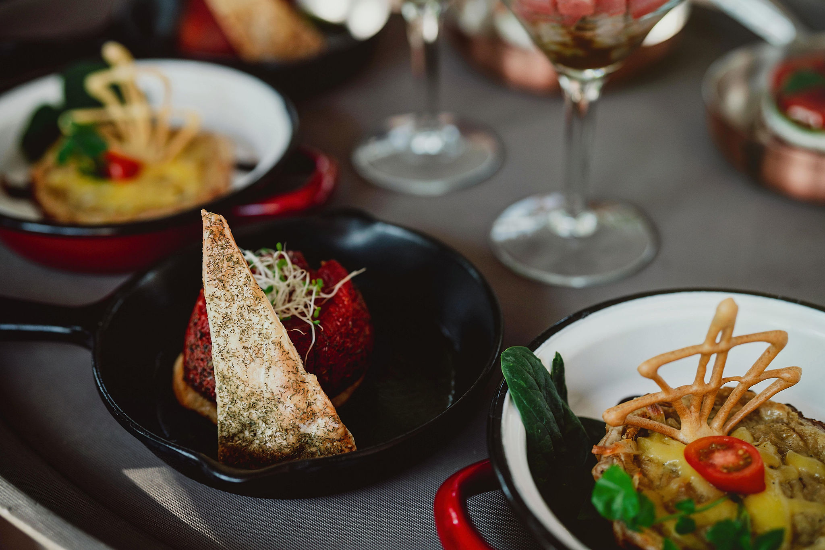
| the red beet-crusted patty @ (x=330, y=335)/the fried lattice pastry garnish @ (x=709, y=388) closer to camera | The fried lattice pastry garnish. |
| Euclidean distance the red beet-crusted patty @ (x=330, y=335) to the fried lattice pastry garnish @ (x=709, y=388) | 6.0 in. |
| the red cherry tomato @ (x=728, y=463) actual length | 1.1 in. |
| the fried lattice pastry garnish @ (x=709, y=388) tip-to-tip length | 2.6 in. |
